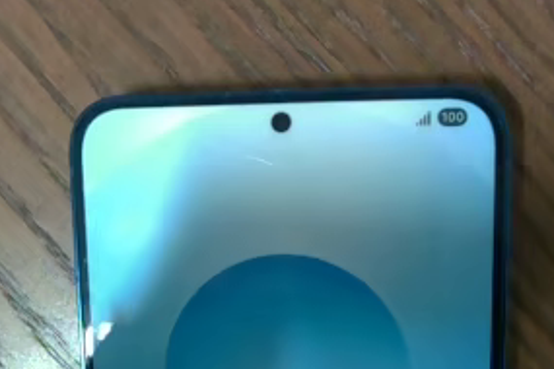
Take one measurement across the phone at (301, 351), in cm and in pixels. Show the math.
True span ≈ 7.6 cm
Edges: (84, 351), (504, 351)
Span in the image = 504 - 84 = 420 px
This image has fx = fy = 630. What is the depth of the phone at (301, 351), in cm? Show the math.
Depth = focal length × true span / span in the image = 630 × 7.6 / 420 = 11.4 cm
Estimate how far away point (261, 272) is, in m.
0.11
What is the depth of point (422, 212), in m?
0.11
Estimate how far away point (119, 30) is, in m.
0.12
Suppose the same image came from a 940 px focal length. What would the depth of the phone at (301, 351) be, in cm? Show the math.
Depth = focal length × true span / span in the image = 940 × 7.6 / 420 = 17.0 cm
